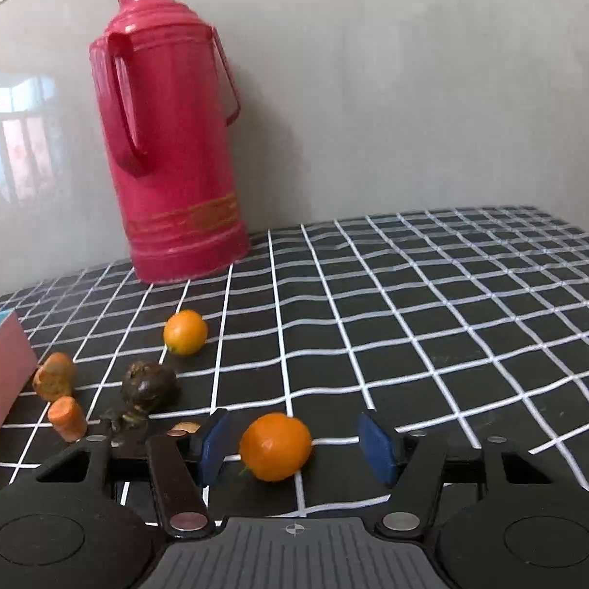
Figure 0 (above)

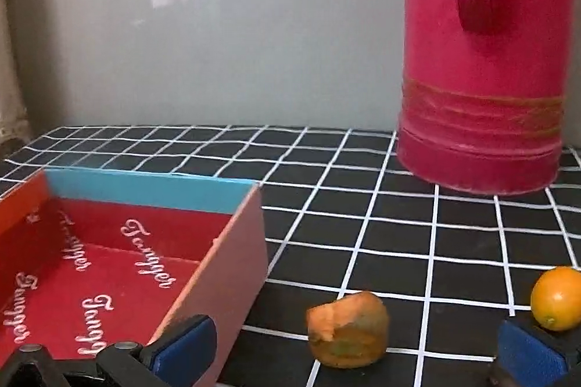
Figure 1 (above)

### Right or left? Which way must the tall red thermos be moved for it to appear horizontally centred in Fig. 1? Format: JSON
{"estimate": "left"}

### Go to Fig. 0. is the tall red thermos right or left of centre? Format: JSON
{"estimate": "left"}

